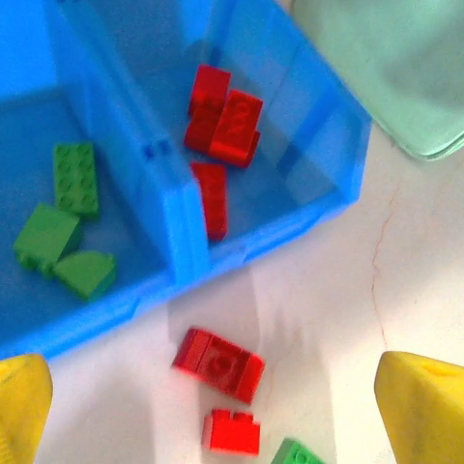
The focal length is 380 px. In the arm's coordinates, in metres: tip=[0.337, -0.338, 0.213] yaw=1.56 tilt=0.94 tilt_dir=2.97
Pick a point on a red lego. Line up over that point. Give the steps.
Red lego: at (219, 362)
Where the gripper would land: (152, 407)
Gap right in the picture: about 0.044 m
Gap up in the picture: about 0.027 m
Picture right, in the arm's axes = (cos(yaw), sin(yaw)) = (cos(1.56), sin(1.56)) = (0.011, 1.000)
Picture up, in the arm's axes = (-sin(yaw), cos(yaw)) = (-1.000, 0.011)
Move = gap right * picture right + gap up * picture up = 0.044 * (0.011, 1.000) + 0.027 * (-1.000, 0.011) = (-0.027, 0.044) m
New position = tip + move = (0.337, -0.338) + (-0.027, 0.044) = (0.310, -0.294) m
Distance to move = sqrt((-0.027)^2 + 0.044^2) = 0.052 m
Lined up already (within 0.02 m)? 0.052 >= 0.02, so no
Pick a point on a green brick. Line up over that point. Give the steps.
Green brick: at (86, 271)
Where the gripper would land: (152, 407)
Gap right in the picture: about -0.052 m
Gap up in the picture: about 0.082 m
Picture right, in the arm's axes = (cos(yaw), sin(yaw)) = (cos(1.56), sin(1.56)) = (0.011, 1.000)
Picture up, in the arm's axes = (-sin(yaw), cos(yaw)) = (-1.000, 0.011)
Move = gap right * picture right + gap up * picture up = -0.052 * (0.011, 1.000) + 0.082 * (-1.000, 0.011) = (-0.083, -0.051) m
New position = tip + move = (0.337, -0.338) + (-0.083, -0.051) = (0.254, -0.389) m
Distance to move = sqrt((-0.083)^2 + (-0.051)^2) = 0.097 m
Lined up already (within 0.02 m)? 0.097 >= 0.02, so no
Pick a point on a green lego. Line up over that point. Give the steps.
Green lego: at (75, 192)
Where the gripper would land: (152, 407)
Gap right in the picture: about -0.070 m
Gap up in the picture: about 0.149 m
Picture right, in the arm's axes = (cos(yaw), sin(yaw)) = (cos(1.56), sin(1.56)) = (0.011, 1.000)
Picture up, in the arm's axes = (-sin(yaw), cos(yaw)) = (-1.000, 0.011)
Move = gap right * picture right + gap up * picture up = -0.070 * (0.011, 1.000) + 0.149 * (-1.000, 0.011) = (-0.150, -0.068) m
New position = tip + move = (0.337, -0.338) + (-0.150, -0.068) = (0.187, -0.406) m
Distance to move = sqrt((-0.150)^2 + (-0.068)^2) = 0.165 m
Lined up already (within 0.02 m)? 0.165 >= 0.02, so no
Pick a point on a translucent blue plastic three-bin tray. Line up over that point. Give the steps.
Translucent blue plastic three-bin tray: at (3, 79)
Where the gripper would land: (152, 407)
Gap right in the picture: about -0.139 m
Gap up in the picture: about 0.240 m
Picture right, in the arm's axes = (cos(yaw), sin(yaw)) = (cos(1.56), sin(1.56)) = (0.011, 1.000)
Picture up, in the arm's axes = (-sin(yaw), cos(yaw)) = (-1.000, 0.011)
Move = gap right * picture right + gap up * picture up = -0.139 * (0.011, 1.000) + 0.240 * (-1.000, 0.011) = (-0.242, -0.136) m
New position = tip + move = (0.337, -0.338) + (-0.242, -0.136) = (0.095, -0.474) m
Distance to move = sqrt((-0.242)^2 + (-0.136)^2) = 0.278 m
Lined up already (within 0.02 m)? 0.278 >= 0.02, so no
